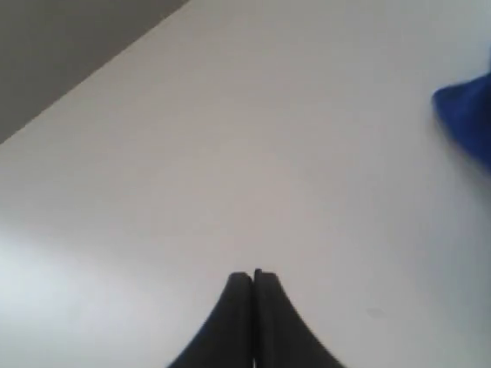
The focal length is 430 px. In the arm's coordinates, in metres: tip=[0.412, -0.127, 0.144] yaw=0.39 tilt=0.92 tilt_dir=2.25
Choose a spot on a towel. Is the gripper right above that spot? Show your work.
Towel: pixel (480, 110)
Going straight down, the gripper lands at: (339, 364)
Error right in the image: about 0.098 m
Error up in the image: about 0.133 m
Image right, in the arm's axes = (cos(yaw), sin(yaw)) = (cos(0.39), sin(0.39)) = (0.925, 0.380)
Image up, in the arm's axes = (-sin(yaw), cos(yaw)) = (-0.380, 0.925)
Move = error right * image right + error up * image up = 0.098 * (0.925, 0.380) + 0.133 * (-0.380, 0.925) = (0.040, 0.160) m
Goal = tip + move = (0.412, -0.127) + (0.040, 0.160) = (0.452, 0.033) m
Length of the move = sqrt(0.040^2 + 0.160^2) = 0.165 m
Lined up (within 0.02 m)? 0.165 >= 0.02, so no
